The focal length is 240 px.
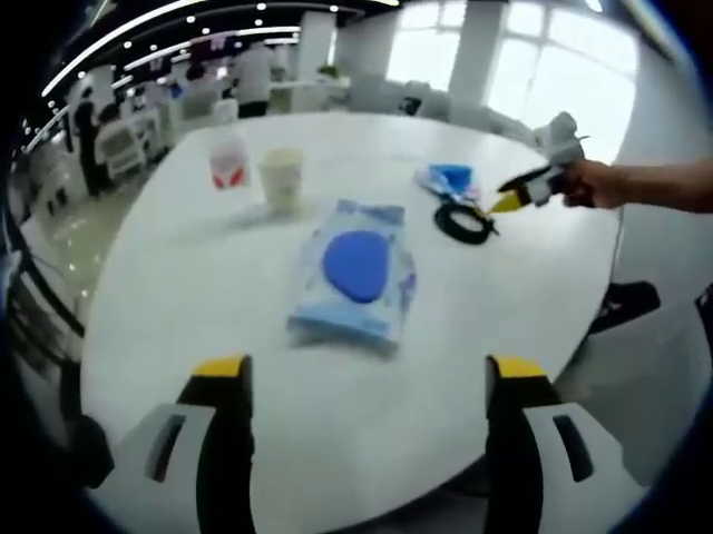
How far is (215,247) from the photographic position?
27.1cm

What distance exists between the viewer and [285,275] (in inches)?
10.17

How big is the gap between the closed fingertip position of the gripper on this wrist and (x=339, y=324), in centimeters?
8.0

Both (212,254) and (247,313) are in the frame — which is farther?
(212,254)

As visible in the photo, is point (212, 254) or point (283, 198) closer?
point (212, 254)

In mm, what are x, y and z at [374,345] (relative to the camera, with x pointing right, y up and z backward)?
(8, -79, -215)

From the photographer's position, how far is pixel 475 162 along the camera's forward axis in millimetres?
689

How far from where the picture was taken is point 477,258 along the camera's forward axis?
0.329m

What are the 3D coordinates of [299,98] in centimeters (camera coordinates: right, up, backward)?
(-83.0, 203.1, -234.4)

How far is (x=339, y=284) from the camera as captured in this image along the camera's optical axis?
246 millimetres

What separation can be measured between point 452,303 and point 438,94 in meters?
2.476

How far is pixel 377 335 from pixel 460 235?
0.749ft

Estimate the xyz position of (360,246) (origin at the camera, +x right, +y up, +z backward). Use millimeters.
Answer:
(-7, 20, -291)

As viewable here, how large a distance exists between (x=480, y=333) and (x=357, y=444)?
0.175 metres

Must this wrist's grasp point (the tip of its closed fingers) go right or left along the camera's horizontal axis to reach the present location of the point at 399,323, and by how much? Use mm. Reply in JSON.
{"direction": "right", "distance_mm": 35}

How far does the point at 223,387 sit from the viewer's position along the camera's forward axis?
7.3 cm

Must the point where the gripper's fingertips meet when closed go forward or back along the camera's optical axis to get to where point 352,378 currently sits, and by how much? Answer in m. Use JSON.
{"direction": "forward", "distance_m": 0.065}

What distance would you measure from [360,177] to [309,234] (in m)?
0.205

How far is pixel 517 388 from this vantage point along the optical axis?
71 millimetres

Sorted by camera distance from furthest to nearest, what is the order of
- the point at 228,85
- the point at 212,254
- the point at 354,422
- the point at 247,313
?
the point at 228,85 → the point at 212,254 → the point at 247,313 → the point at 354,422

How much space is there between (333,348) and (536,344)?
24.7 cm

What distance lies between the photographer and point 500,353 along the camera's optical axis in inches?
8.65

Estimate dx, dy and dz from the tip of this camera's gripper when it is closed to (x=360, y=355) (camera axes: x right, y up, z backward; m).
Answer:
(-0.003, -0.035, -0.081)

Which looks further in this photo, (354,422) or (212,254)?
(212,254)

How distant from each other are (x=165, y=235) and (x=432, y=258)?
0.408 meters

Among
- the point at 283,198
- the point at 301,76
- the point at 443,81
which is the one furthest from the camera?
the point at 301,76

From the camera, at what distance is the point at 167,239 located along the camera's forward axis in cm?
26.6
